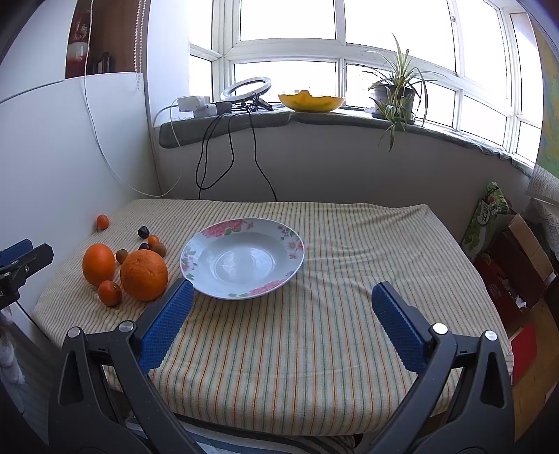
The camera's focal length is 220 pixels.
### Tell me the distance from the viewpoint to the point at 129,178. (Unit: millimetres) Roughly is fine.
520

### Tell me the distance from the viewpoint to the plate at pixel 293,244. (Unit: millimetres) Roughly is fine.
319

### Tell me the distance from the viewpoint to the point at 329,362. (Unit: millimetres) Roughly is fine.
184

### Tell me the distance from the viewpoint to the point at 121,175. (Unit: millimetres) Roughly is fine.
487

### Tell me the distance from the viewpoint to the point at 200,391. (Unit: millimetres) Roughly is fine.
152

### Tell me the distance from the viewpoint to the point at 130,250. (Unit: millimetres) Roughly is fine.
339

